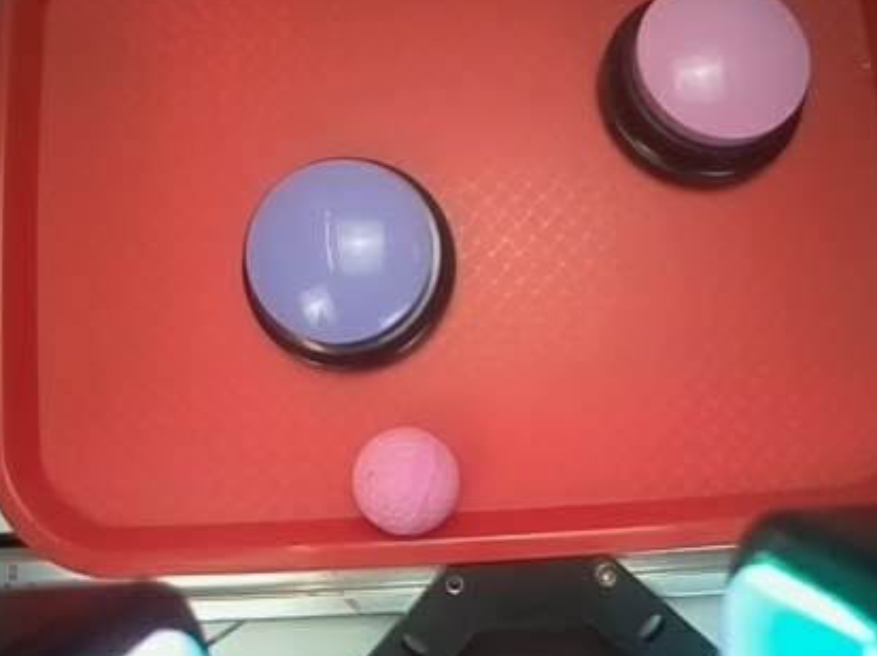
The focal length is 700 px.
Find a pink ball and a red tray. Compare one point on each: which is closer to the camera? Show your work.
Pink ball: at (406, 480), depth ~ 25.2 cm
Red tray: at (514, 383), depth ~ 29.1 cm
Comparison: 25.2 < 29.1
Answer: pink ball
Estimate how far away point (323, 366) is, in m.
0.289
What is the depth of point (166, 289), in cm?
29.1
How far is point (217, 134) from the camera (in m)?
0.297
